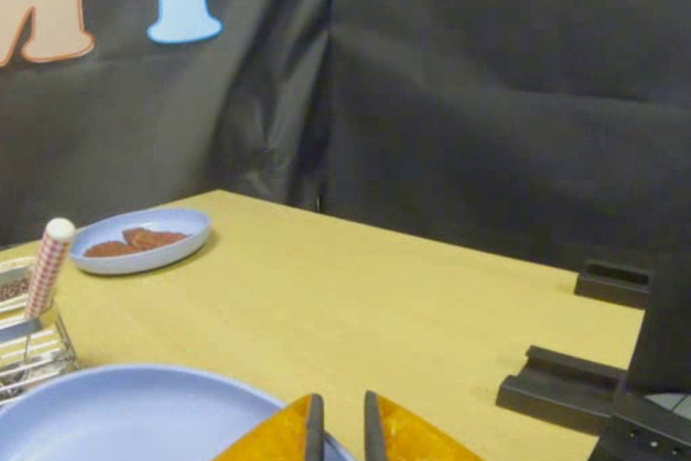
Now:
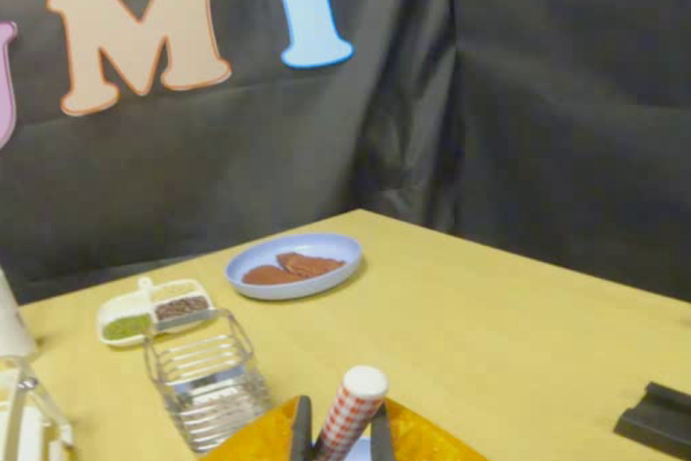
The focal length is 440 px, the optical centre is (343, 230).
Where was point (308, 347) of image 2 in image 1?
[144, 319]
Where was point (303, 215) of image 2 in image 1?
[158, 195]
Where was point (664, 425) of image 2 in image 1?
[555, 393]
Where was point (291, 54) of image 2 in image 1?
[156, 29]
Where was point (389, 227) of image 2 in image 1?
[245, 204]
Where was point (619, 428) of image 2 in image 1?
[501, 398]
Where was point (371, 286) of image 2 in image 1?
[220, 259]
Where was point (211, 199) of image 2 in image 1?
[63, 178]
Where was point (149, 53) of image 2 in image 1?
[14, 23]
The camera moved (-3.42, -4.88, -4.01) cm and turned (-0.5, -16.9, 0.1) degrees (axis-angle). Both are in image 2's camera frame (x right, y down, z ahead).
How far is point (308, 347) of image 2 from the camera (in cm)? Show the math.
Match in image 1: (144, 319)
Lens distortion: too large to triangulate
Depth ~ 45.5 cm
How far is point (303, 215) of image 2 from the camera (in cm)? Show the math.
Match in image 1: (158, 195)
Lens distortion: too large to triangulate
Depth ~ 100.4 cm
